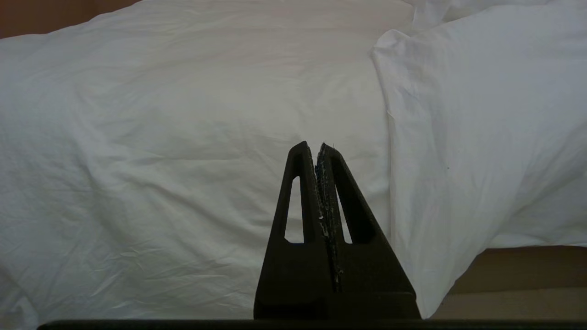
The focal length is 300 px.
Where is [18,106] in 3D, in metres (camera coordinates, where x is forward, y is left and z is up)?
(0.432, 0.401, 0.088)

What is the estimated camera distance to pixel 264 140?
43.1 centimetres

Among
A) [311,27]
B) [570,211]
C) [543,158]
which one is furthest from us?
[311,27]

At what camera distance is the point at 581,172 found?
435 millimetres

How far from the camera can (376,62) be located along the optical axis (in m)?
0.514

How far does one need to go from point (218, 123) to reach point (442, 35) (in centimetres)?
39.7

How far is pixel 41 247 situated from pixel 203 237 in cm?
23.2

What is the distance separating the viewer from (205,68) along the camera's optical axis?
52.6cm

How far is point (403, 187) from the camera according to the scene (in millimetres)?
406

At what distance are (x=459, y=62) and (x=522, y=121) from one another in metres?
0.124

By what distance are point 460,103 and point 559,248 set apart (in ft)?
1.960

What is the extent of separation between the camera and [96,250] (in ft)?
1.449

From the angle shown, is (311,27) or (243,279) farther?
(311,27)

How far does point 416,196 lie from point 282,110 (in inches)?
8.95

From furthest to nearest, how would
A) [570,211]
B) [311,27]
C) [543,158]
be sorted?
[311,27]
[570,211]
[543,158]

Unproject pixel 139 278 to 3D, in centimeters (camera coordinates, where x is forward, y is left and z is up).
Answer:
(45.7, 23.6, -17.3)

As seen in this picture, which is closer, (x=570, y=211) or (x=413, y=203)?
(x=413, y=203)

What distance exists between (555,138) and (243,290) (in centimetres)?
49.9

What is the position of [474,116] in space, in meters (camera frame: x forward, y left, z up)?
(0.401, -0.250, 0.069)

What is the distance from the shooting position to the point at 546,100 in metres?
0.398

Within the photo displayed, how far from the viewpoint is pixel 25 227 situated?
424 mm

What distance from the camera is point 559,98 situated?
39.8cm

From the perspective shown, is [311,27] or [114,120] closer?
[114,120]
